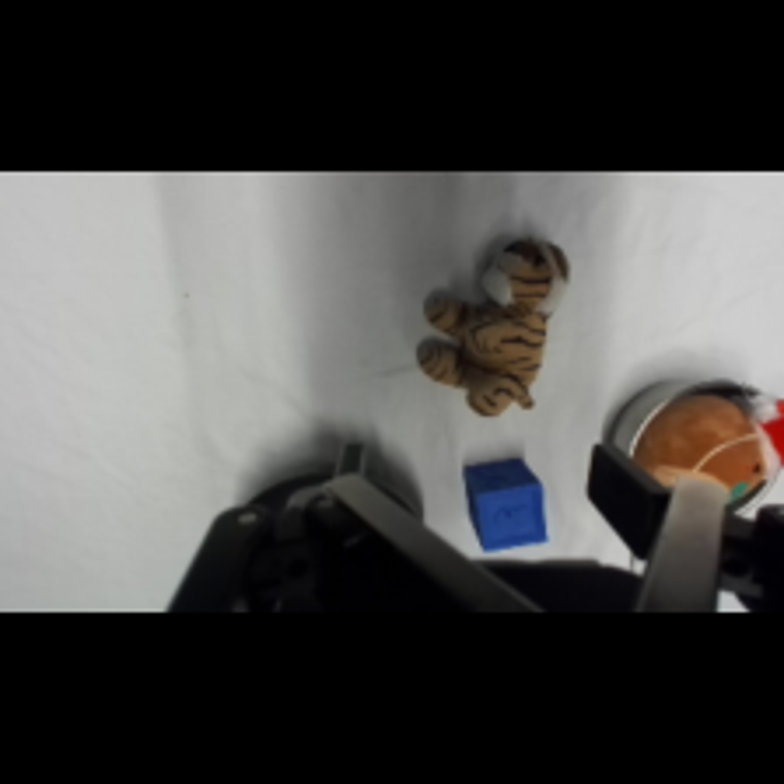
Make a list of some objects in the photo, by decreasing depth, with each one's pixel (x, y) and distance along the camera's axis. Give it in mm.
1. metal bowl: [631, 421]; 359 mm
2. blue cube: [505, 498]; 347 mm
3. orange plush toy: [708, 435]; 313 mm
4. tiger plush toy: [495, 355]; 301 mm

